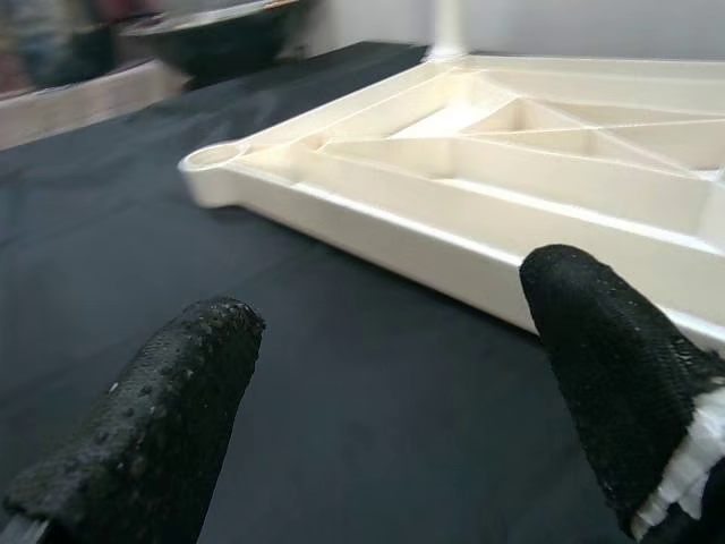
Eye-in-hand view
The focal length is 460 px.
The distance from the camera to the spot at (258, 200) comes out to 12.7 in.
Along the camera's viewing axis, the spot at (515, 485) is 5.8 in out.
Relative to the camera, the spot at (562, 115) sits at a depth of 13.5 in.
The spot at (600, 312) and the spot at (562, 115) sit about 12.5 in from each other.
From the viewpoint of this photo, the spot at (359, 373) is 7.8 in away.
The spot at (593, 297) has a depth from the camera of 3.0 in.
